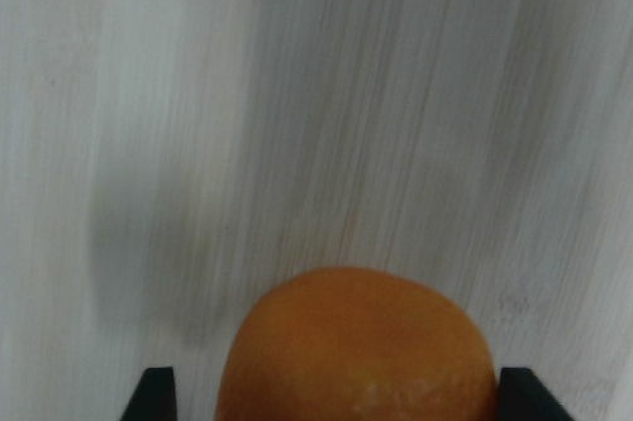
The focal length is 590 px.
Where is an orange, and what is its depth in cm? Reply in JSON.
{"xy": [360, 376], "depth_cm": 12.6}
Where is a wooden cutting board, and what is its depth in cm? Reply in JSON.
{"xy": [238, 80], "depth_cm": 16.2}
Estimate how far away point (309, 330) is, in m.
0.135
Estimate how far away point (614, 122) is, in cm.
18.4
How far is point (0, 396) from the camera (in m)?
0.176
